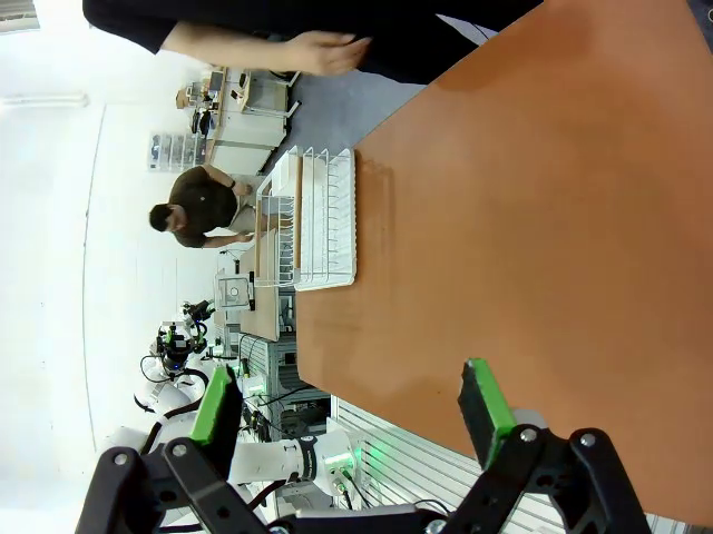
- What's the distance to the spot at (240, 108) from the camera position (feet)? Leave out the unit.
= 13.3
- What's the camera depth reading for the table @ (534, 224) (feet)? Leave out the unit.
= 1.5
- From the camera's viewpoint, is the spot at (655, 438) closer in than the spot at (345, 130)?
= Yes
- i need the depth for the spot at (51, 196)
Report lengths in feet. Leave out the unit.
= 14.2
